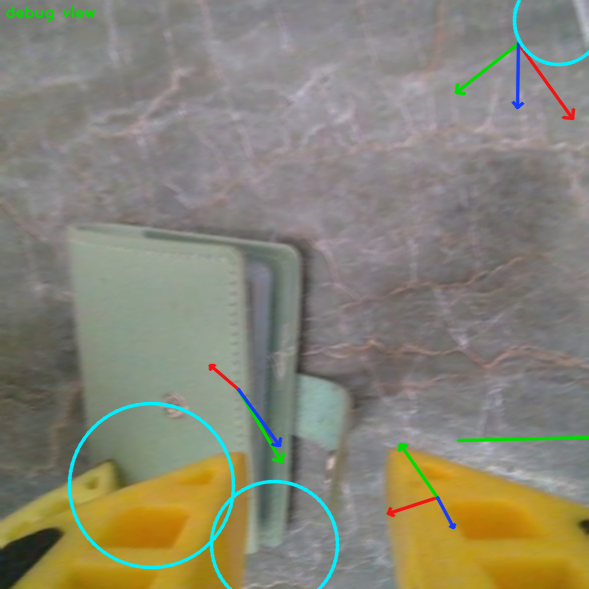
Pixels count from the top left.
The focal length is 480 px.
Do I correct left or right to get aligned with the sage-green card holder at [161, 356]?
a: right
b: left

b

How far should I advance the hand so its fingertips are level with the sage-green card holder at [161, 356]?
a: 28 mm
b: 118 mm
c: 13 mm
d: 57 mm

d

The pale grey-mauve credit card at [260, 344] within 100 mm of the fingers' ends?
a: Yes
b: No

a

